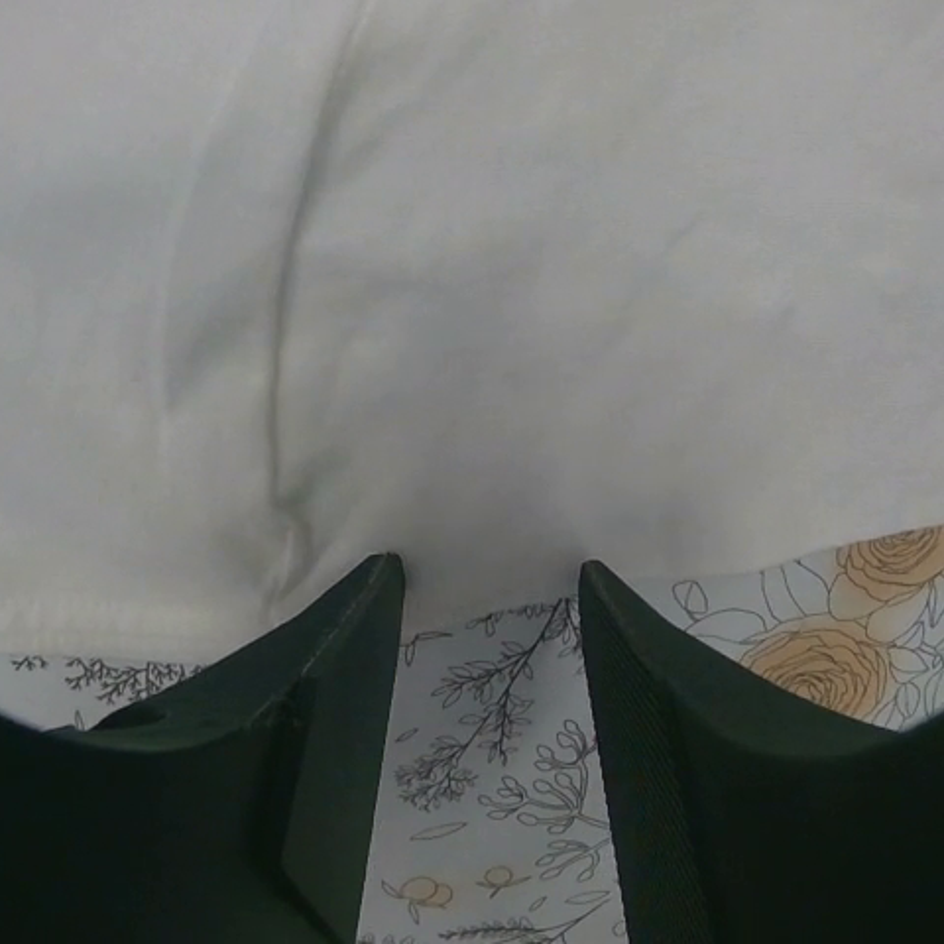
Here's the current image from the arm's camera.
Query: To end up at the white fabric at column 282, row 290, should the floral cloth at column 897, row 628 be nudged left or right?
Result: Left.
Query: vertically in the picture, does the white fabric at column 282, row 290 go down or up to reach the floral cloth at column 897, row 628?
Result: Down.
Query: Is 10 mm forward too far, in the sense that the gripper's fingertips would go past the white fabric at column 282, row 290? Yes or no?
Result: No.
